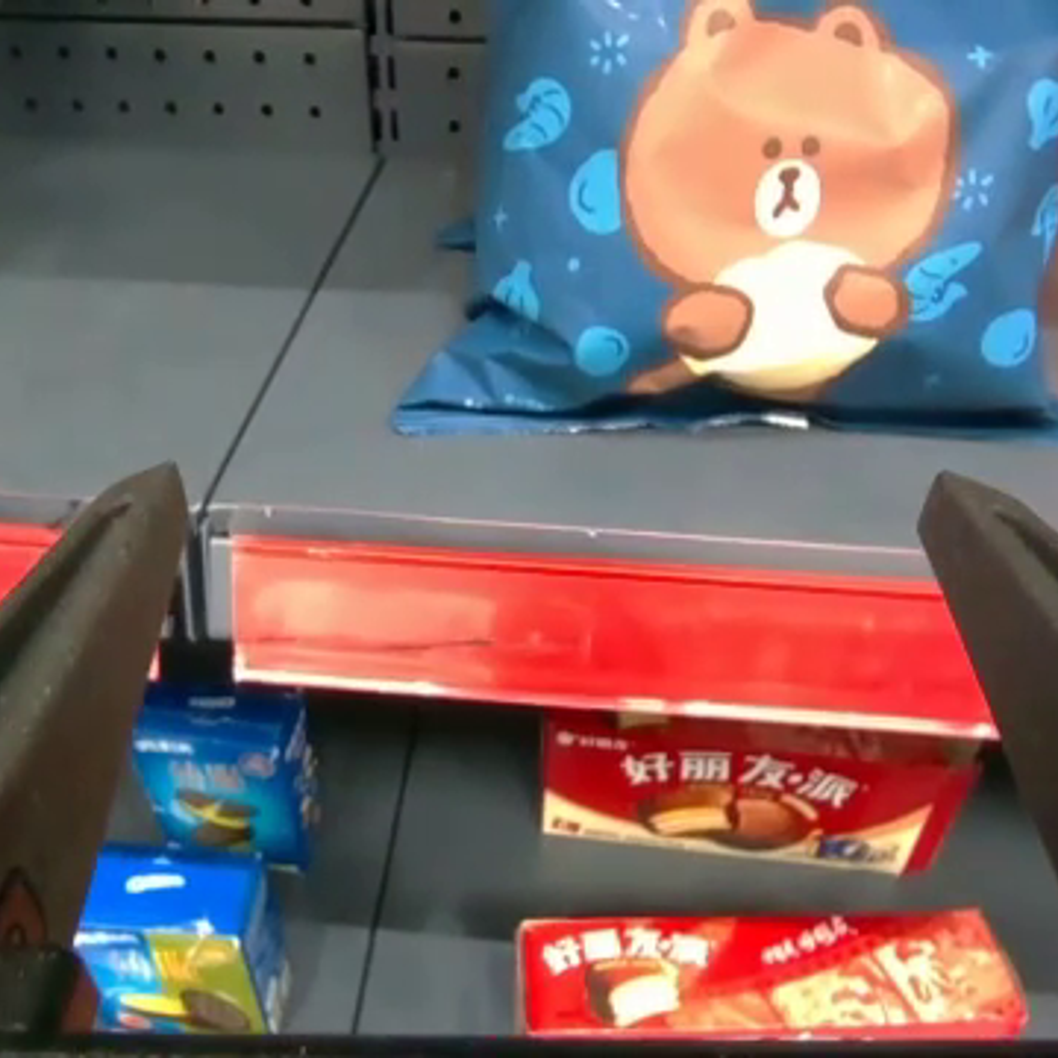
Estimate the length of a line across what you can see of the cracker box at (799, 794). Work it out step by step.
Real span ≈ 26.5 cm
Edge pixels: (546, 772), (956, 809)
Span in pixels = √((956 - 546)² + (809 - 772)²) = 412 px
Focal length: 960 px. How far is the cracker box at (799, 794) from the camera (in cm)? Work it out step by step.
Depth = focal length × real span / span in pixels = 960 × 26.5 / 412 = 61.7 cm
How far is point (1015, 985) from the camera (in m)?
0.479
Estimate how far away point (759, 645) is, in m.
0.256
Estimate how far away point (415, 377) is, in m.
0.302
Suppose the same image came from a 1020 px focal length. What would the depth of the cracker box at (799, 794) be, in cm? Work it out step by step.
Depth = focal length × real span / span in pixels = 1020 × 26.5 / 412 = 65.6 cm
